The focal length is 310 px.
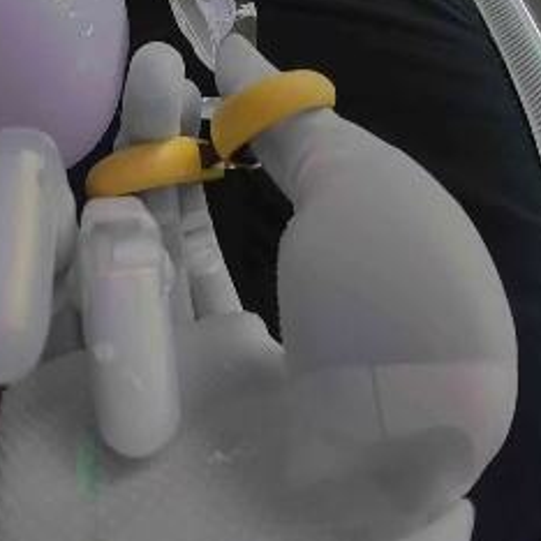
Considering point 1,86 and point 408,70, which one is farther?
point 408,70

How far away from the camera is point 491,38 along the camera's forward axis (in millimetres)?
1165

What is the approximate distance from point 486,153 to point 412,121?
356 millimetres

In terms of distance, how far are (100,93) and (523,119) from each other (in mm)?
1635

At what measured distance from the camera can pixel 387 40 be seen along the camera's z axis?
1.009 metres

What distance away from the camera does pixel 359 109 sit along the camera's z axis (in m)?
0.922

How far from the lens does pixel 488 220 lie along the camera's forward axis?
944mm

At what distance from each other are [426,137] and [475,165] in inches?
8.93

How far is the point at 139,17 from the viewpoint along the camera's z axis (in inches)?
31.21

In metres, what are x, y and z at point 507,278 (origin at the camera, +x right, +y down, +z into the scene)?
(0.800, 0.070, 0.905)

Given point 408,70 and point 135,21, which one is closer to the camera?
point 135,21

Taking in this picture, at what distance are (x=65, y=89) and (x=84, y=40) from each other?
0.026 metres

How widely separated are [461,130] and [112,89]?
121.5cm

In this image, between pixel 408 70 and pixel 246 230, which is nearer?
pixel 246 230

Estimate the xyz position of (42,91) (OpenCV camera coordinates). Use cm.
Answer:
(-13.3, -7.5, 13.6)

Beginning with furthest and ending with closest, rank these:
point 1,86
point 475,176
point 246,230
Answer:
point 475,176
point 246,230
point 1,86

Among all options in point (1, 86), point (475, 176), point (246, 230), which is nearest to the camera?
point (1, 86)

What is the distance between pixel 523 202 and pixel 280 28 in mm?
1077

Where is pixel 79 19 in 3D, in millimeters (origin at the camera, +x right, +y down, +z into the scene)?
(-113, -111, 133)

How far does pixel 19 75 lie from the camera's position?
0.399 ft

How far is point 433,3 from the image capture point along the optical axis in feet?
3.674

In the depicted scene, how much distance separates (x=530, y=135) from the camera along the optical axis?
1.073 m

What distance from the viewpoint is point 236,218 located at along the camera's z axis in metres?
0.748
